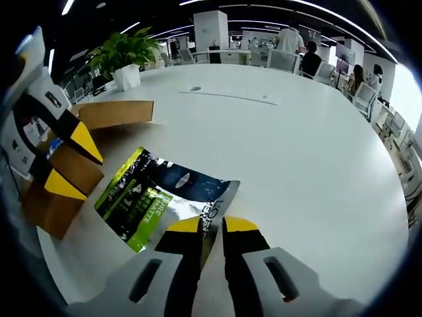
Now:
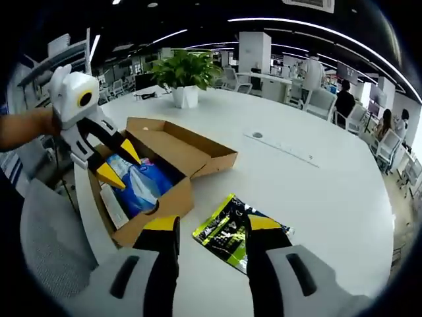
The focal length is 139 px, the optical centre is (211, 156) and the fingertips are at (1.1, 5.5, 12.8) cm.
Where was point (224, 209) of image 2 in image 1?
[130, 169]
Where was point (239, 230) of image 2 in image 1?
[144, 194]
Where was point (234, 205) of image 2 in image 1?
[143, 162]
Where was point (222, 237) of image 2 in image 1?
[123, 207]
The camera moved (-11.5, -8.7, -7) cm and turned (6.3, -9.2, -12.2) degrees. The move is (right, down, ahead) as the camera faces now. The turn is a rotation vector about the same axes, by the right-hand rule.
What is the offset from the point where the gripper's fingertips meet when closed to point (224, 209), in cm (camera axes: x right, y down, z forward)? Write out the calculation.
Match in image 1: (130, 169)
Lens distortion: too large to triangulate
Depth ≈ 25.6 cm
Right of the camera ≈ 2.5 cm
Down from the camera ≈ 10.4 cm
Offset = (right, down, depth) - fingertips = (2.5, 10.4, 25.6) - (1.1, 5.5, 12.8) = (1.4, 4.9, 12.8) cm
Is that point where the fingertips would close? no
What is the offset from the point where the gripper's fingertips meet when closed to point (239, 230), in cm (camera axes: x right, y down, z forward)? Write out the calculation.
Match in image 1: (144, 194)
Lens distortion: too large to triangulate
Depth ≈ 22.4 cm
Right of the camera ≈ 5.1 cm
Down from the camera ≈ 13.4 cm
Offset = (right, down, depth) - fingertips = (5.1, 13.4, 22.4) - (1.1, 5.5, 12.8) = (4.0, 7.9, 9.6) cm
Is that point where the fingertips would close? no
